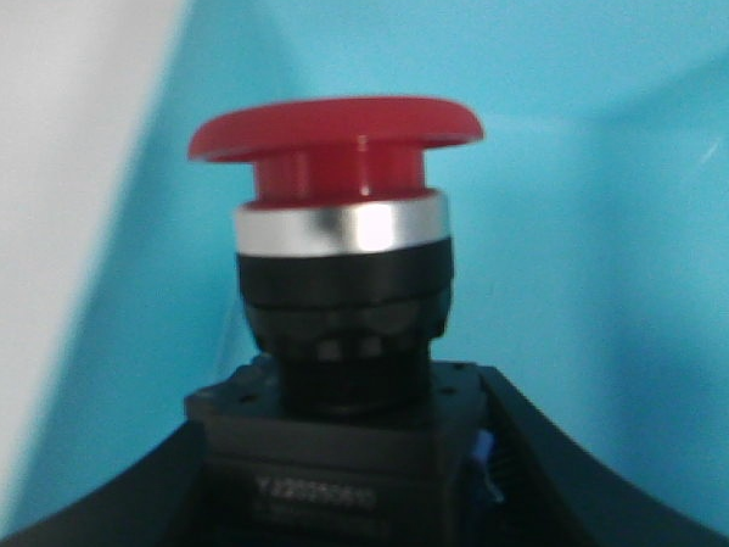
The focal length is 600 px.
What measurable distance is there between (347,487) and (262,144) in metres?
0.044

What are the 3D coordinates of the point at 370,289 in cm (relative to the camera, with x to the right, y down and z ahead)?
(0.1, 0.2, 7.9)

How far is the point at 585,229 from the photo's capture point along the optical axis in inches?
10.89

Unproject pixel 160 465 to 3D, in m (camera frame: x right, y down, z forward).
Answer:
(-0.027, 0.025, 0.080)

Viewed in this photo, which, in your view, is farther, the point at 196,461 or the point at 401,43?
the point at 401,43

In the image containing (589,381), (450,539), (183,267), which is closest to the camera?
(450,539)

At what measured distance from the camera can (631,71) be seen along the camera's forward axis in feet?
0.856

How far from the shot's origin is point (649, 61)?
25.5 cm

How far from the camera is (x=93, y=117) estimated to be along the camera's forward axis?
1.006ft

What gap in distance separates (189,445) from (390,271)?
38 mm

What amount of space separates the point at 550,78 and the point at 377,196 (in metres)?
0.220

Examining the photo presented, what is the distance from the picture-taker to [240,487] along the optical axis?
77 millimetres

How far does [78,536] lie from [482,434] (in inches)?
2.11

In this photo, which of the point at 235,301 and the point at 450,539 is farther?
the point at 235,301

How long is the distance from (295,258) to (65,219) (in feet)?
0.800

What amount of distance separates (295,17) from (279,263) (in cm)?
20.1

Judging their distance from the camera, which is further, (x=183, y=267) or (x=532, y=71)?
(x=532, y=71)

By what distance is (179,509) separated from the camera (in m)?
0.068

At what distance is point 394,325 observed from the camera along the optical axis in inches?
3.20

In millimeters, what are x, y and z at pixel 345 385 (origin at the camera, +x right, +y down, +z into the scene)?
(-3, 15, 81)

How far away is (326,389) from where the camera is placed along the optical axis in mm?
82

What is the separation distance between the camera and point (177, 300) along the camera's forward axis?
0.678ft

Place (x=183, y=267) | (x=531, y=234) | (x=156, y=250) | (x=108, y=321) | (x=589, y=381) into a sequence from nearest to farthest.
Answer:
(x=108, y=321), (x=156, y=250), (x=183, y=267), (x=589, y=381), (x=531, y=234)
